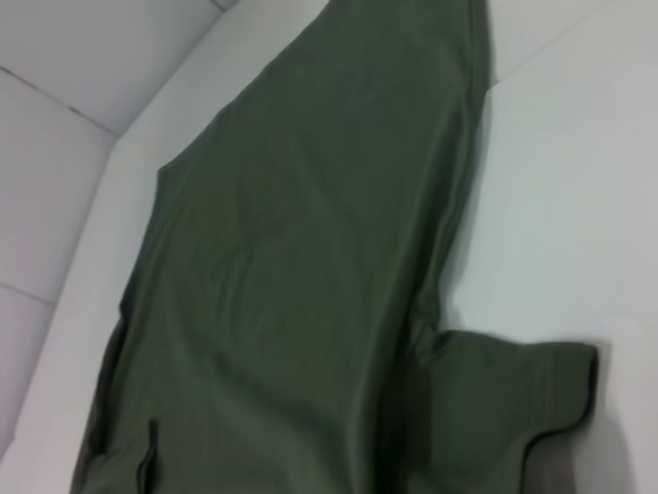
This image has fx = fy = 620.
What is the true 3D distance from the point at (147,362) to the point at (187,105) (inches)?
That's roughly 18.3 in.
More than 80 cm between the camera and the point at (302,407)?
No.
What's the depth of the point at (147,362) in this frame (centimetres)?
Roughly 59.7 cm.
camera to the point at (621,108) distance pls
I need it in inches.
11.5 in from the camera.
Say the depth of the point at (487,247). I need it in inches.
Depth: 12.5 in.
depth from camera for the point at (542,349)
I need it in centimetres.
26.5 cm, roughly.
